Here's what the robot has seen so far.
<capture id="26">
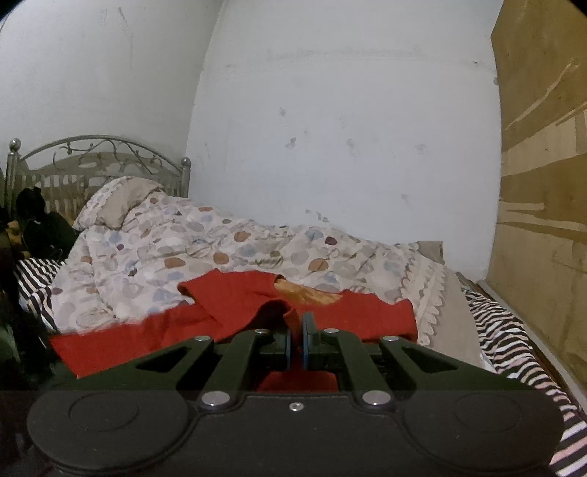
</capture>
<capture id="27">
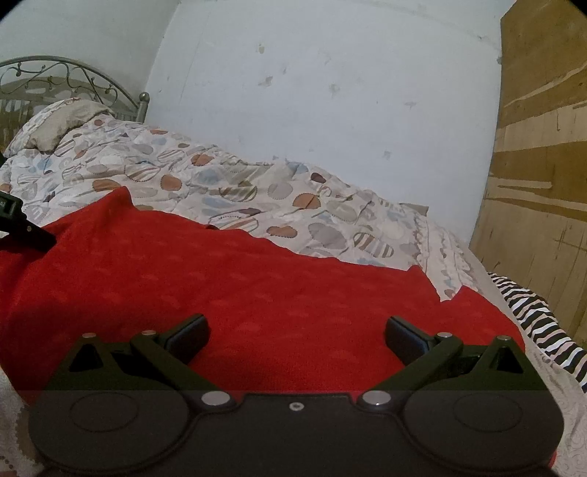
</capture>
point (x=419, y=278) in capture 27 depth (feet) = 0.9
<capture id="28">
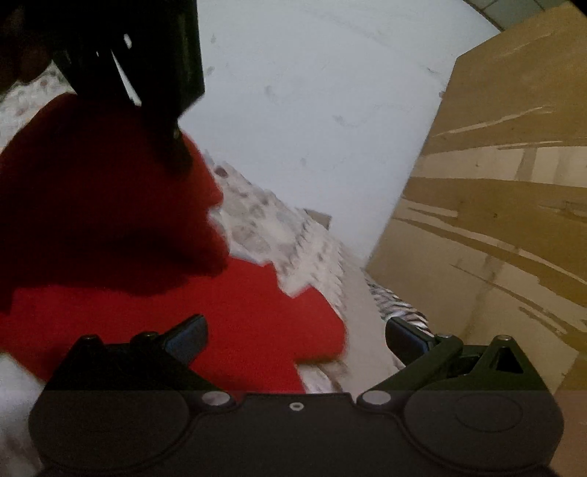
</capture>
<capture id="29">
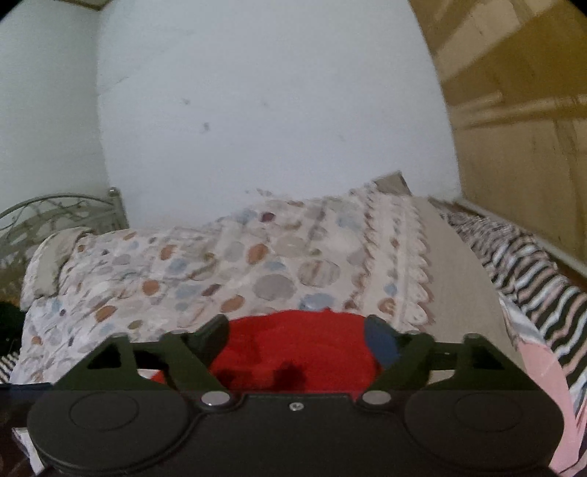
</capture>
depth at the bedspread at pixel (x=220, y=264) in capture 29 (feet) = 2.2
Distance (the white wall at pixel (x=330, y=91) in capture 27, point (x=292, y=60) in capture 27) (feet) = 1.1
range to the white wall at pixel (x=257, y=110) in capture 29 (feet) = 4.7
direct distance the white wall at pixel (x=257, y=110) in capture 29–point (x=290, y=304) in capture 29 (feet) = 4.4
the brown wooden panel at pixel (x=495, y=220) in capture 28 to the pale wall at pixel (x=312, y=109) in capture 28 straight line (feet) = 3.8
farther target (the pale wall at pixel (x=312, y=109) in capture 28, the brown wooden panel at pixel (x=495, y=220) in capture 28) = pale wall
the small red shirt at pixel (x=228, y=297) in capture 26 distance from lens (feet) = 1.9
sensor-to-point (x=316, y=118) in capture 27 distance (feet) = 4.6
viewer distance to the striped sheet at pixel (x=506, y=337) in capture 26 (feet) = 1.6
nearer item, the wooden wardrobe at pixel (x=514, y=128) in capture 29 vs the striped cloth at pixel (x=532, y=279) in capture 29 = striped cloth
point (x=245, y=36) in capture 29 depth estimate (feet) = 4.1
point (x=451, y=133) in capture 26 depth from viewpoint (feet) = 4.5
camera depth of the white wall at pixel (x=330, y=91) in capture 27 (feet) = 4.4
